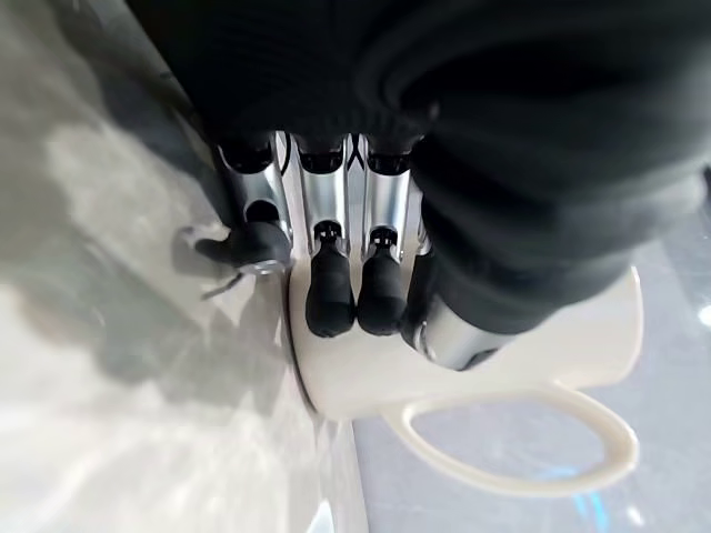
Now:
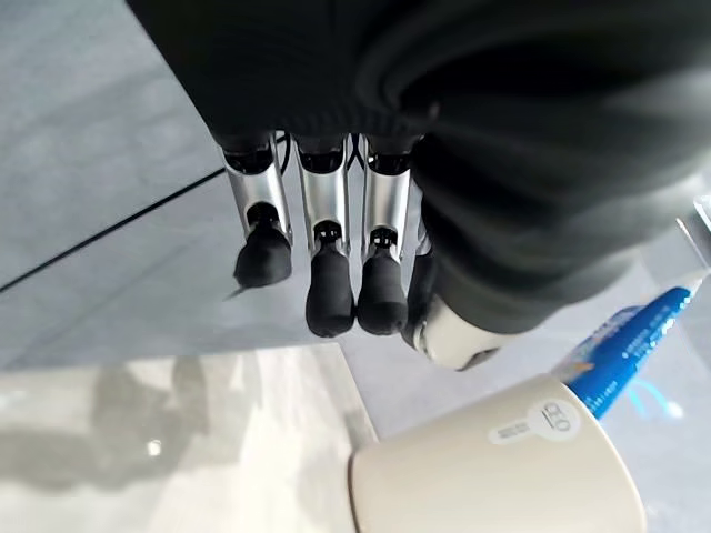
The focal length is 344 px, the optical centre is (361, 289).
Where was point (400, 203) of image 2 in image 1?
on the gripper
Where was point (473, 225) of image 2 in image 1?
on the gripper
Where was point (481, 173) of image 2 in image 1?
on the gripper
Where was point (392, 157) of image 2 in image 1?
on the gripper
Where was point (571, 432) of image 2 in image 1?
hidden
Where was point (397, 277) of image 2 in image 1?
on the gripper
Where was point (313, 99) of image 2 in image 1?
on the gripper
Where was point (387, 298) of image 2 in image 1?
moved
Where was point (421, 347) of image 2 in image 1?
on the gripper
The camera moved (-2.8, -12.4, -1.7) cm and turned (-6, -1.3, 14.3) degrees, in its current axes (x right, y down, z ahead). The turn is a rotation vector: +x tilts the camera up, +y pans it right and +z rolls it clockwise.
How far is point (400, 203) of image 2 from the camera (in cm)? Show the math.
Same point in image 1: it moves with the camera, so can't triangulate
Estimated depth ≈ 13.3 cm
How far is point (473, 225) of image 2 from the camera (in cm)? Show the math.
Same point in image 1: it moves with the camera, so can't triangulate
Estimated depth ≈ 6.6 cm
